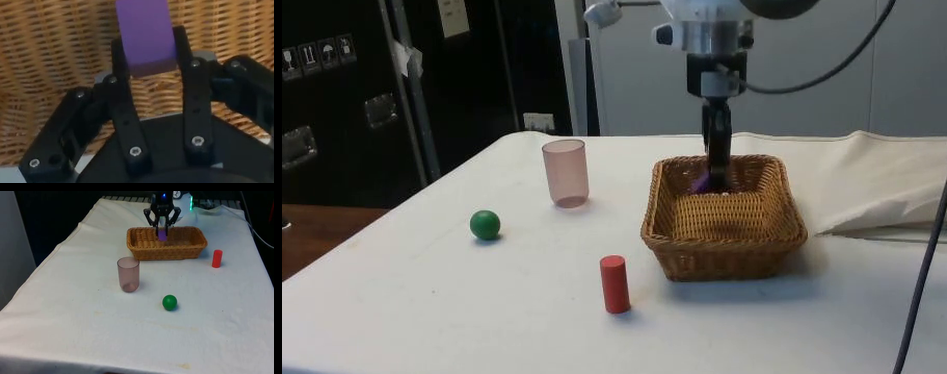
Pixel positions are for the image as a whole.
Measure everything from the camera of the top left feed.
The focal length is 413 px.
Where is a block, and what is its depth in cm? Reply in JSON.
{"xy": [144, 31], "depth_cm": 20.6}
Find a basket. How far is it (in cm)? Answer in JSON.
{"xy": [7, 38], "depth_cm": 31.9}
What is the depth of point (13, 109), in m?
0.355
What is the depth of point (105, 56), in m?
0.328
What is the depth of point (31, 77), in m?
0.341
